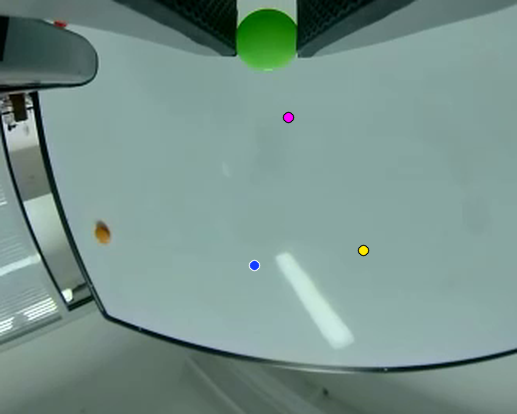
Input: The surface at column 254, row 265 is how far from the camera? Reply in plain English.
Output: Roughly 29.7 centimeters.
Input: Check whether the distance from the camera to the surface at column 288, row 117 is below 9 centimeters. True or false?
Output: False.
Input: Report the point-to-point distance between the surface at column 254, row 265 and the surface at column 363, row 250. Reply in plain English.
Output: ~13.1 centimeters
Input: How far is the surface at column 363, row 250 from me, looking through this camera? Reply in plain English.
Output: Roughly 25.5 centimeters.
